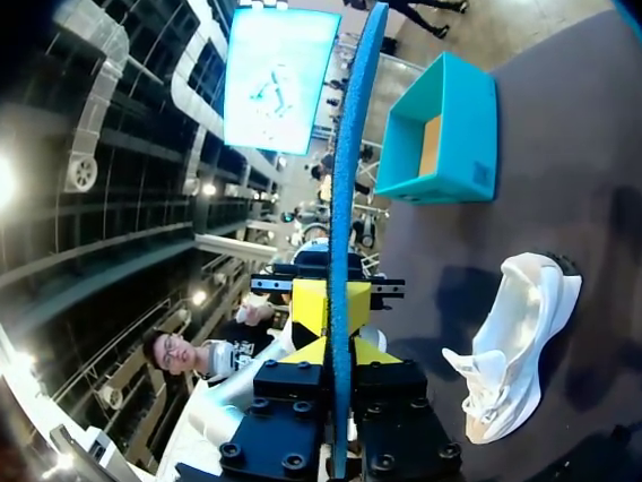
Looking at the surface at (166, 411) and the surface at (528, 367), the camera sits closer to the surface at (528, 367).
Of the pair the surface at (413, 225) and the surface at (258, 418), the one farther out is the surface at (413, 225).
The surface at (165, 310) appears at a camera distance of 472.3 centimeters.
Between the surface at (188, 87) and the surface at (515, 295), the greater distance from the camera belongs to the surface at (188, 87).
